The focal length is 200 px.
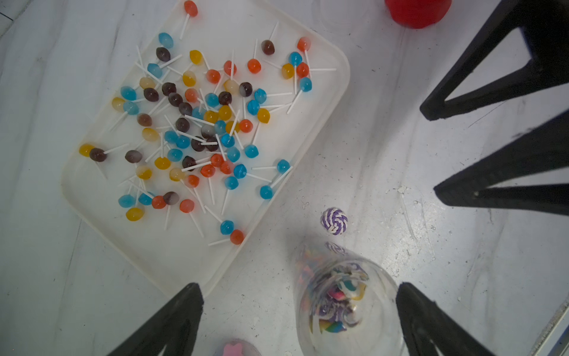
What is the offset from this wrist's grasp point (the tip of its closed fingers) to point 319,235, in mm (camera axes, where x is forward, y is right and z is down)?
(119, 26, 6)

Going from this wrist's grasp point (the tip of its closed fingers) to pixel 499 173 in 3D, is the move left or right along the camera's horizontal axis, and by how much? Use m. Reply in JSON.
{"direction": "right", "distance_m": 0.091}

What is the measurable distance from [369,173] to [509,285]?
17.1 centimetres

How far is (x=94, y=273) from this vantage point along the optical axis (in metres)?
0.225

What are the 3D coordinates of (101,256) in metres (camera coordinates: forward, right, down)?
(0.226, -0.220, 0.082)

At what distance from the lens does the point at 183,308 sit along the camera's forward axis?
8.2 cm

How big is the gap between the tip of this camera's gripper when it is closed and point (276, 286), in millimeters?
132

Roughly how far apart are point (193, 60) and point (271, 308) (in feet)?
0.887

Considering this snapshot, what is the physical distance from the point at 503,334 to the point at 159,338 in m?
0.297

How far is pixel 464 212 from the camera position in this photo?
0.207 meters

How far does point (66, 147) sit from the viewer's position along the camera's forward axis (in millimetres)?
238

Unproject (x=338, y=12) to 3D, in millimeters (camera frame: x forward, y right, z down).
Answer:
(229, 50, -179)

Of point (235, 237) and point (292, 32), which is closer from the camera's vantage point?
point (235, 237)

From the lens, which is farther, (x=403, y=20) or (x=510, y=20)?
(x=403, y=20)

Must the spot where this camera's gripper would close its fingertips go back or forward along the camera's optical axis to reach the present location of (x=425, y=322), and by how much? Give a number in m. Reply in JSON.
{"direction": "back", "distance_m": 0.023}

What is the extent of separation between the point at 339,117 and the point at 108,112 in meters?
0.268

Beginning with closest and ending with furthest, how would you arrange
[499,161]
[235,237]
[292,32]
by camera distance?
1. [499,161]
2. [235,237]
3. [292,32]

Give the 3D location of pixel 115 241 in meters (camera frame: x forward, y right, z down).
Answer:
(0.222, -0.201, 0.066)

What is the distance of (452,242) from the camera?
20.5 centimetres

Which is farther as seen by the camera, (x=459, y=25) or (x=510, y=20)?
(x=459, y=25)

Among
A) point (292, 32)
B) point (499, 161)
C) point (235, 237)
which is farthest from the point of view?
point (292, 32)

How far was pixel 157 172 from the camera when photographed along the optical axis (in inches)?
8.85

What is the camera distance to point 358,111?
0.221 m

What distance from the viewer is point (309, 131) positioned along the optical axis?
0.220 m

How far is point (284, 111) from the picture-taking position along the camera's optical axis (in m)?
0.223

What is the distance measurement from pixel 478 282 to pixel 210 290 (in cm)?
27.1

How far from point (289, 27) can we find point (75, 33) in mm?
266
